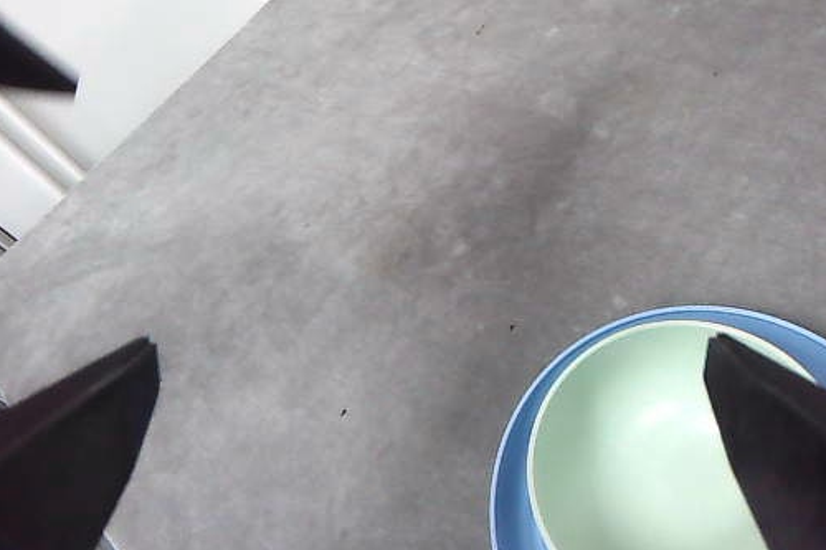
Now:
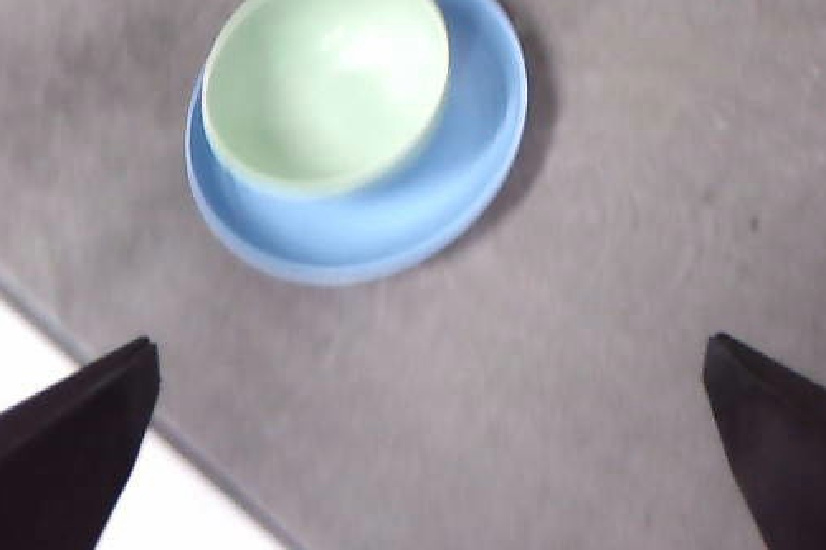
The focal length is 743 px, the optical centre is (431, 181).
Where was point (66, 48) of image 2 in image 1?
[211, 336]
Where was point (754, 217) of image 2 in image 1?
out of view
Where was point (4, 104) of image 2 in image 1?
hidden
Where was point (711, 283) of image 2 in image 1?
out of view
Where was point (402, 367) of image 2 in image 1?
out of view
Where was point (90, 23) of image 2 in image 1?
[232, 314]
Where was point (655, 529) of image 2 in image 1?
out of view
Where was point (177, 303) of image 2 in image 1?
out of view
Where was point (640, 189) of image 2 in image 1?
hidden
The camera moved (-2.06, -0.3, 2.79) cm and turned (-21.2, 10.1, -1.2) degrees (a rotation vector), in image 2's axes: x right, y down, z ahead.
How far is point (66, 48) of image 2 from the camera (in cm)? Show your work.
Same point in image 1: (211, 336)
Lens distortion: small
With the camera's turn undone = (211, 336) rotated by (21.2, -10.1, 1.2) degrees = (59, 52)
Parallax in x = 59 - 66 = -7 px, too small to triangulate
Depth ~ 51.0 cm
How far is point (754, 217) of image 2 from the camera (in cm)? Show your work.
Same point in image 1: out of view, so can't triangulate
Depth ~ 36.4 cm
